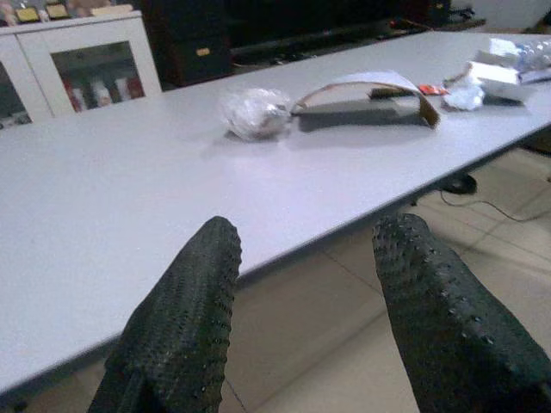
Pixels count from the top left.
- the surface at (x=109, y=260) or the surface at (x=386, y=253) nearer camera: The surface at (x=386, y=253)
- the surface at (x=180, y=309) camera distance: 0.06 m
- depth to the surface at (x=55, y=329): 0.24 m
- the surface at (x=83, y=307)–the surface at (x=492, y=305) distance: 0.28 m
